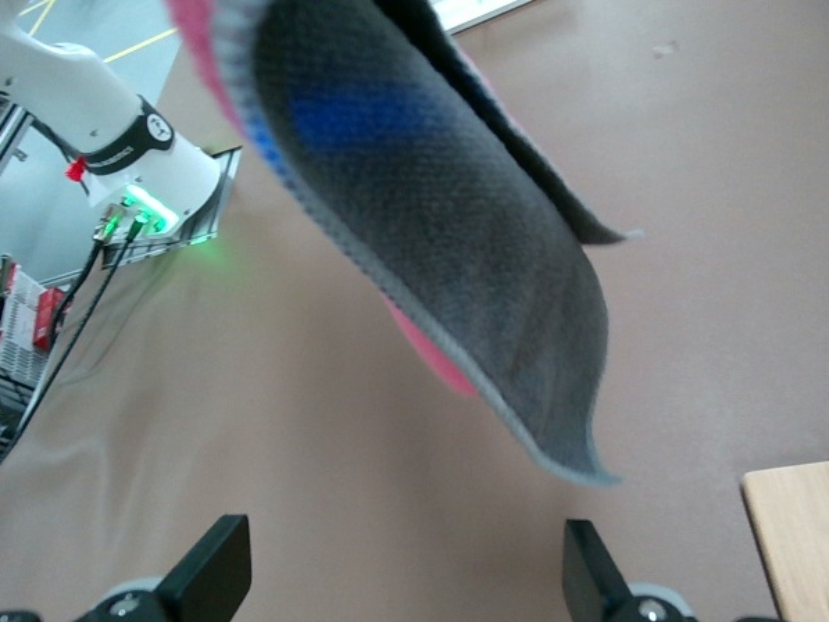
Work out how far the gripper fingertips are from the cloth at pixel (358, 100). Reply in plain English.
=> From the end effector fingertips to the cloth at pixel (358, 100) it is 12.2 cm.
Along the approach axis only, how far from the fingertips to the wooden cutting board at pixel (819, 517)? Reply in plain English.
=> Along the tool axis, the wooden cutting board at pixel (819, 517) sits beyond the tool tip by 18.0 cm.
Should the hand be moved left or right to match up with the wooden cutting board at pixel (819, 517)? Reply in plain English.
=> In this image, the wooden cutting board at pixel (819, 517) sits on the gripper's right.
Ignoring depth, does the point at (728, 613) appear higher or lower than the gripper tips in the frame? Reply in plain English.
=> In the frame, the point at (728, 613) appears lower than the gripper tips.
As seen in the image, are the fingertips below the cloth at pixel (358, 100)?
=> Yes.
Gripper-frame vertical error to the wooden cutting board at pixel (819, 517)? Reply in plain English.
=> The gripper's vertical error to the wooden cutting board at pixel (819, 517), expressed in its own frame, is 8.3 cm down.
